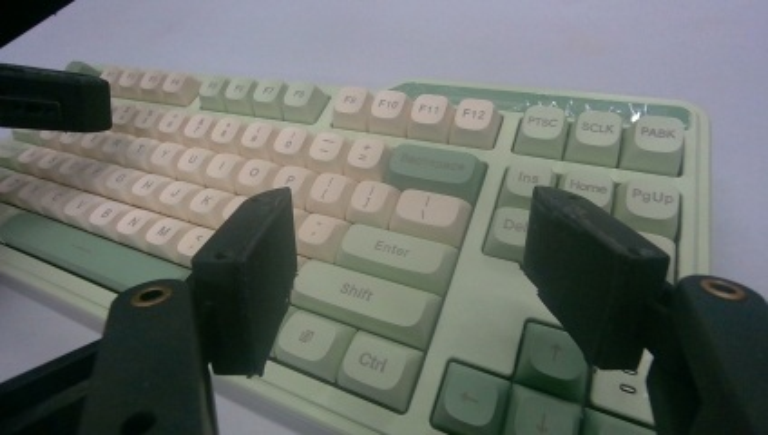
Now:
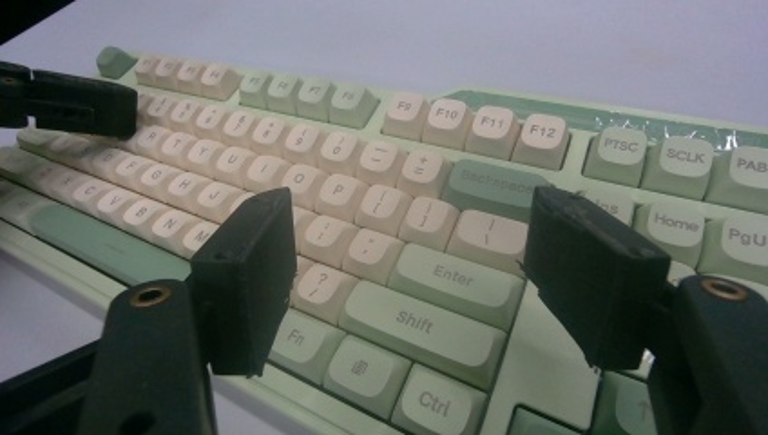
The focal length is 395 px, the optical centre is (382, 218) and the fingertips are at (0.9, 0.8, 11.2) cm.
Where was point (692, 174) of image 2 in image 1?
[603, 144]
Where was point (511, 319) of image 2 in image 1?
[446, 285]
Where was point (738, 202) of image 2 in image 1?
[644, 166]
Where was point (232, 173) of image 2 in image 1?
[193, 171]
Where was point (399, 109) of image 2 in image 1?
[345, 103]
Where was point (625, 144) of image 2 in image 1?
[546, 120]
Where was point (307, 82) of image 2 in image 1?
[261, 83]
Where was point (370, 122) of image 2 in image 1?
[321, 117]
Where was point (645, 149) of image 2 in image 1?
[565, 124]
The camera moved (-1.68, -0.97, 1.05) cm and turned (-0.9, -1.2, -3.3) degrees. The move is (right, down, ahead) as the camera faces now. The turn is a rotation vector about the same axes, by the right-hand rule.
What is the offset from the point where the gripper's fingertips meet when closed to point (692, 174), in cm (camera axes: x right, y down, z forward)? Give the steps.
In image 1: (603, 144)
Lens distortion: small
With the camera's turn undone = (603, 144) rotated by (0.9, 1.2, 3.3) degrees = (619, 150)
Parallax in x = 619 - 692 = -73 px
Pixels from centre = 619 - 382 = 237 px
Depth = (focal length × move right - pixels from centre × move ahead) / parallax = (395 × (-1.68) - 237 × 1.05) / (-73) = (-663.6 - 248.85) / (-73) = -912.45 / (-73) = 12.5 cm
Right of the camera ≈ 10.0 cm
Down from the camera ≈ -1.4 cm
From the fingertips = (right, down, depth) - fingertips = (10.0, -1.4, 12.5) - (0.9, 0.8, 11.2) = (9.1, -2.2, 1.3) cm
Between the fingers? no
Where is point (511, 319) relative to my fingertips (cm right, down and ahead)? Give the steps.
In image 1: (446, 285)
Lens distortion: small
With the camera's turn undone = (446, 285) rotated by (0.9, 1.2, 3.3) degrees = (451, 283)
Parallax in x = 451 - 511 = -60 px
Pixels from centre = 451 - 382 = 69 px
Depth = (focal length × move right - pixels from centre × move ahead) / parallax = (395 × (-1.68) - 69 × 1.05) / (-60) = (-663.6 - 72.45) / (-60) = -736.05 / (-60) = 12.3 cm
Right of the camera = (x - centre x) × depth / focal length = (511 - 382) × 12.3 / 395 = 4.0 cm
Down from the camera = (y - centre y) × depth / focal length = (319 - 218) × 12.3 / 395 = 3.1 cm
From the fingertips = (right, down, depth) - fingertips = (4.0, 3.1, 12.3) - (0.9, 0.8, 11.2) = (3.1, 2.3, 1.1) cm
Between the fingers? no
